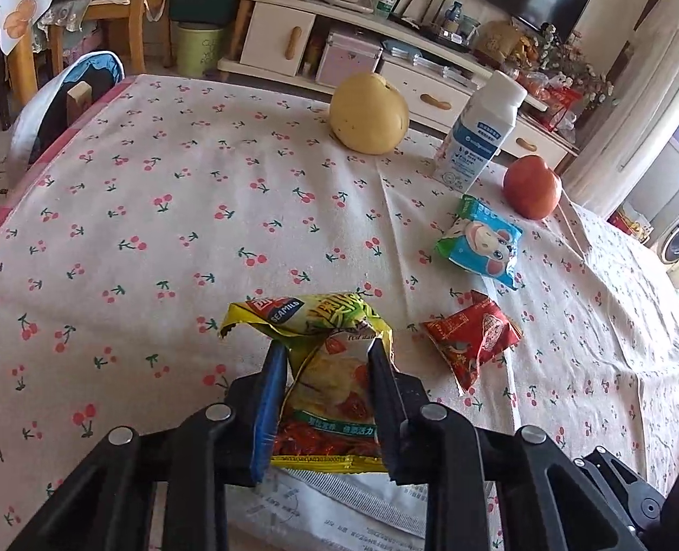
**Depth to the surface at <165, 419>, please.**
about 13.1 centimeters

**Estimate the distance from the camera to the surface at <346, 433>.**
about 10.4 centimeters

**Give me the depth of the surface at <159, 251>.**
about 18.2 centimeters

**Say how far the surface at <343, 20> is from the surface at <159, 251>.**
about 125.2 centimeters

